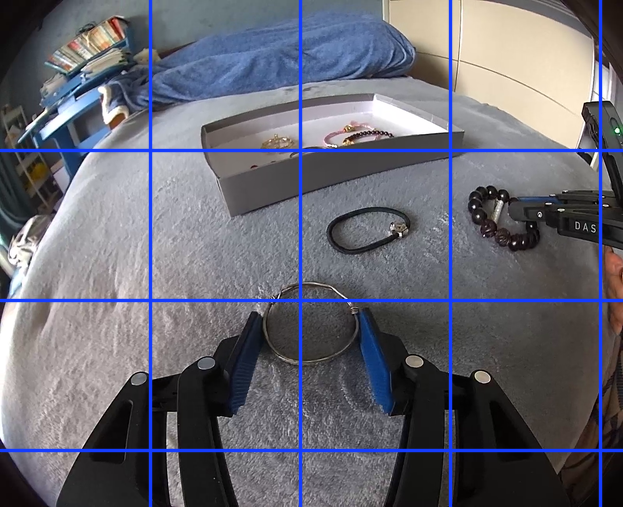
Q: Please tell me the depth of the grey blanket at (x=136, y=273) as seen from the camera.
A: 148 millimetres or so.
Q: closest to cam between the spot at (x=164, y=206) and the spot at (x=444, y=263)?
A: The spot at (x=444, y=263) is closest.
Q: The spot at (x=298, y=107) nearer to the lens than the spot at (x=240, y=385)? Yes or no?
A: No.
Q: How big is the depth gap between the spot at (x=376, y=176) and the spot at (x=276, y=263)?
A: About 61 millimetres further away.
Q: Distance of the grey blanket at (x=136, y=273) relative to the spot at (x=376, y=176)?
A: About 220 millimetres, straight-line.
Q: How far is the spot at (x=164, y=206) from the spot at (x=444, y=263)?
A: 246 millimetres or so.
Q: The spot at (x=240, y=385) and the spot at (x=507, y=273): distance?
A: About 173 millimetres, straight-line.
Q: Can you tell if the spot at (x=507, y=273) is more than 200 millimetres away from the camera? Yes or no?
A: No.
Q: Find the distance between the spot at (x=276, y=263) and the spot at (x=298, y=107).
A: It's about 276 millimetres.
